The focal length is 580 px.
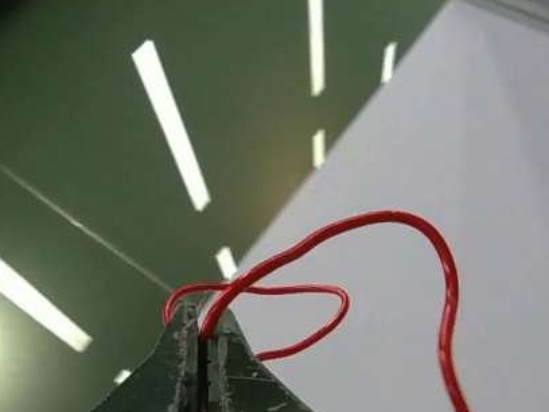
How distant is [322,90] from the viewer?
1429mm

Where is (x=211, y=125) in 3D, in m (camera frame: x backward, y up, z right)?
(-1.292, 0.175, -0.142)

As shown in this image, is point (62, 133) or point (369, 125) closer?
point (369, 125)

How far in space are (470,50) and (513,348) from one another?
46.1cm

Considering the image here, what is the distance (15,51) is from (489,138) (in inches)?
39.30

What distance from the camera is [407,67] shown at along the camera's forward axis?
0.94 metres

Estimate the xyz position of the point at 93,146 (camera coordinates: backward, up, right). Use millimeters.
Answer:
(-1191, 125, -380)

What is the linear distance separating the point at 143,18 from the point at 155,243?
55.4 cm

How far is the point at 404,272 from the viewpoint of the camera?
77.9 cm

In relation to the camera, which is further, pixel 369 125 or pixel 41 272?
pixel 41 272

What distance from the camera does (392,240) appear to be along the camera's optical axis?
0.80m

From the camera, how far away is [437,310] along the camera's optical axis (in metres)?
0.75

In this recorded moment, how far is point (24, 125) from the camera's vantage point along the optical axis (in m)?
1.18

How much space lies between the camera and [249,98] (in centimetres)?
134.7

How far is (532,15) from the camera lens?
3.095 ft

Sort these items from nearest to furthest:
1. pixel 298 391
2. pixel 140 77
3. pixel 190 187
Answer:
pixel 298 391 < pixel 190 187 < pixel 140 77

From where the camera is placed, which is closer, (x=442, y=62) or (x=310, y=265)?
(x=310, y=265)

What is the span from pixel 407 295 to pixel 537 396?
185 millimetres

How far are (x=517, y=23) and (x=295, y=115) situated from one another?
1.765ft

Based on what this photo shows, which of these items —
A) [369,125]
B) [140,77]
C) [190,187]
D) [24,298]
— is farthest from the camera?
[140,77]

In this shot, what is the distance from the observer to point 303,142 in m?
1.37

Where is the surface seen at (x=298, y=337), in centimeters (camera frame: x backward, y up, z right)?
(-74.8, -17.0, 2.8)

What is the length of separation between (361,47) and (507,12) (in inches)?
22.44
